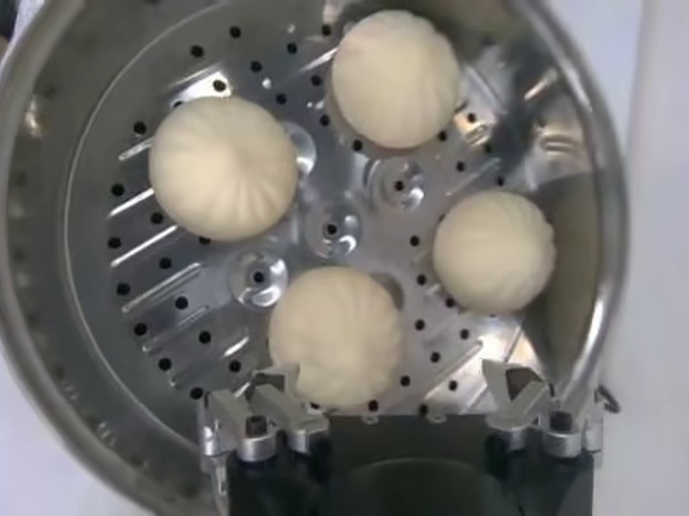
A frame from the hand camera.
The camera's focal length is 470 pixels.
From the viewpoint of this photo, the point at x=13, y=118 is 186 millimetres away.
In camera coordinates, the point at x=608, y=150 has a depth of 234 millimetres.
Ranking the point at x=211, y=272 and the point at x=634, y=146 by depth, the farther comes out as the point at x=634, y=146.
The z-distance from the camera to the point at x=573, y=209 is 255 millimetres.
From where the picture was taken, the point at x=462, y=389 is about 287 millimetres away.
The image puts the point at x=605, y=379 at a depth of 465 millimetres.
Between the point at x=605, y=379 and the point at x=13, y=118, the distance is 518 millimetres.
Taking depth into account, the point at x=608, y=150 and the point at x=462, y=389 are 161 millimetres apart.
